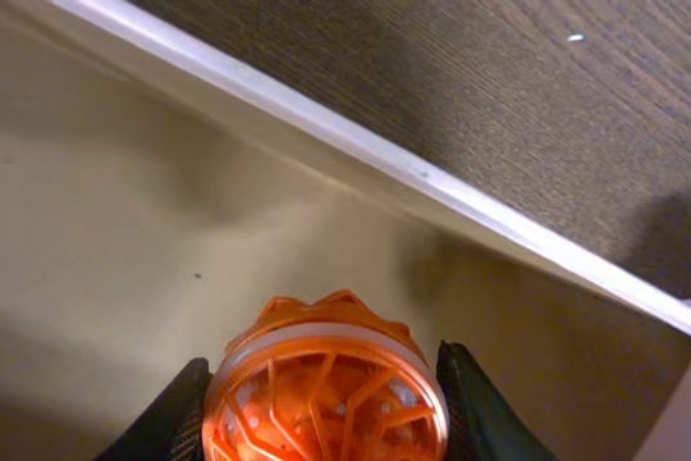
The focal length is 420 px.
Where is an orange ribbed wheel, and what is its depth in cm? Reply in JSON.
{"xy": [325, 389], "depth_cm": 7.7}
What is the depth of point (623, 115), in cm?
17.0
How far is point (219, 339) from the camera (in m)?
0.162
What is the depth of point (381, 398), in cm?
7.6
